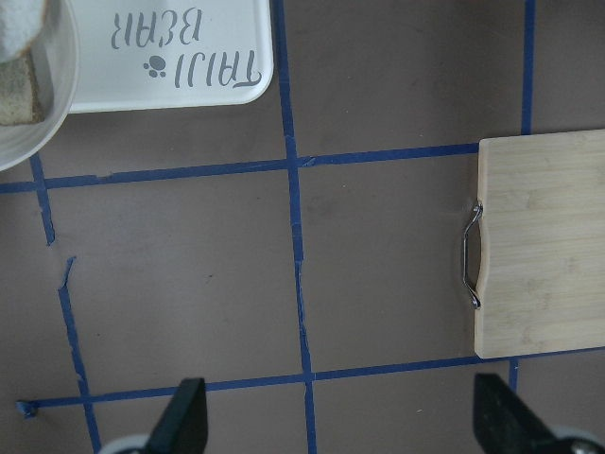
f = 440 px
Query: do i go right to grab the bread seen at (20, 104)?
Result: No.
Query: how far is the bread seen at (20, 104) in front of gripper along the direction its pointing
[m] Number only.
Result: 0.201
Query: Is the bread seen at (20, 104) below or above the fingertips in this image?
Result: Above.
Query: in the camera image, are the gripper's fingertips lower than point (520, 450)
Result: No.
